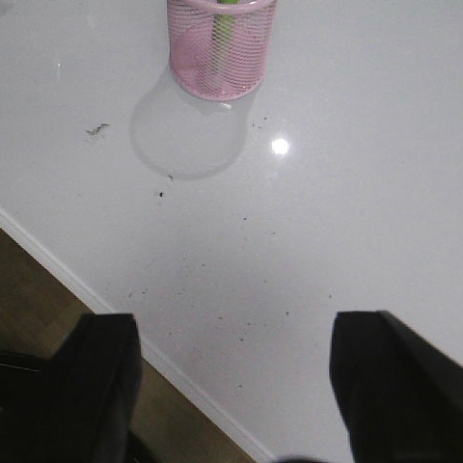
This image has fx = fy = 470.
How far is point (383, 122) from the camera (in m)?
0.395
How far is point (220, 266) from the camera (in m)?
0.338
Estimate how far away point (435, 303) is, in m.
0.338
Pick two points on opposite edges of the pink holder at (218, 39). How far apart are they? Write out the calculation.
Actual size ≈ 7.4 cm
Edge pixels: (170, 50), (266, 50)
Apparent size = 266 - 170 = 96 px
